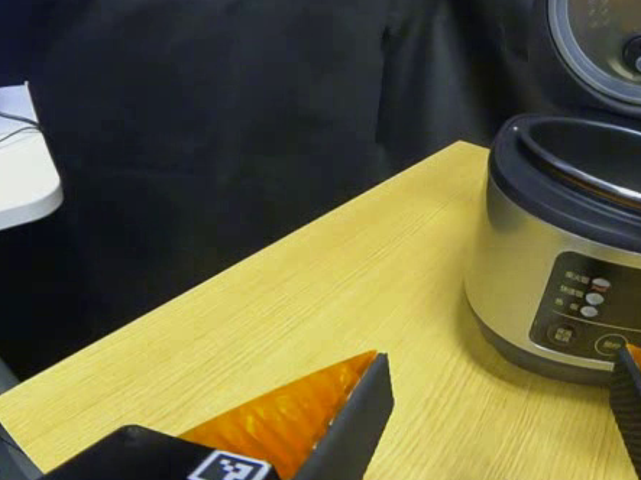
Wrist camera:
The depth of the spot at (285, 12) is 0.686 meters.
The distance of the open rice cooker near (627, 253) from the spot at (517, 376) is about 0.124 meters.
A string stretched from the spot at (507, 104) to the spot at (366, 164) would measure 0.303 meters.
Relative to the camera, the open rice cooker near (627, 253) sits at a depth of 0.168 meters.
A string stretched from the spot at (371, 240) to the spot at (307, 127) would measure 0.461 meters.
A straight line from the spot at (303, 204) to the spot at (285, 12) would be 0.395 meters long.
The distance from the camera to the spot at (307, 127) is 0.804 meters.
The range from the camera to the spot at (371, 240) is 0.406 meters.
